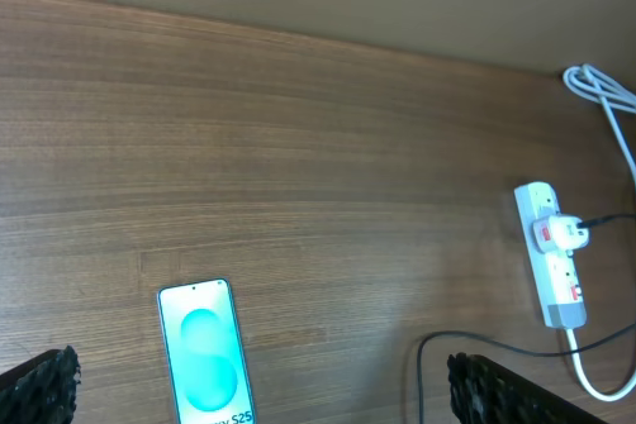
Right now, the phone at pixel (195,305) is 30.9 centimetres from the gripper tips.
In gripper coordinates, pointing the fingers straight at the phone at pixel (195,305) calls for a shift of 7.2 centimetres left and 16.7 centimetres down.
